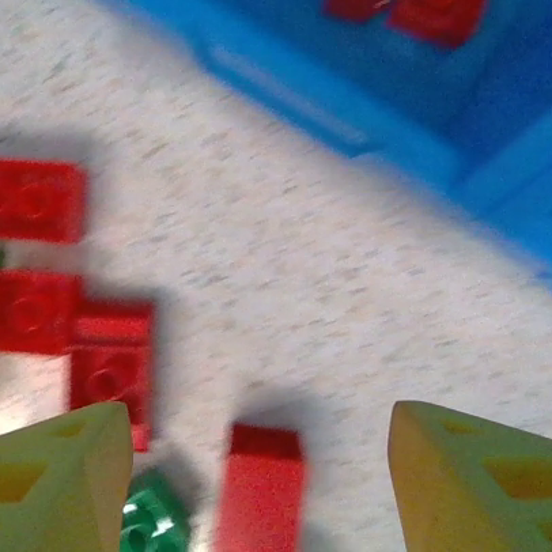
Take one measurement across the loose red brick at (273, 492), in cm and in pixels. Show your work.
Physical size ≈ 3.1 cm
Edges: (221, 486), (304, 496)
Apparent size = √((304 - 221)² + (496 - 486)²) = 84 px
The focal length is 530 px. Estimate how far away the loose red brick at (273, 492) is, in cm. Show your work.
Distance from the camera = focal length × physical size / apparent size = 530 × 3.1 / 84 = 19.6 cm
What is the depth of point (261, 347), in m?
0.229
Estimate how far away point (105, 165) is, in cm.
22.9
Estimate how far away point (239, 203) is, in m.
0.229
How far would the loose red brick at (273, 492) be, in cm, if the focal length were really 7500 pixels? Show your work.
Distance from the camera = focal length × physical size / apparent size = 7500 × 3.1 / 84 = 276.8 cm
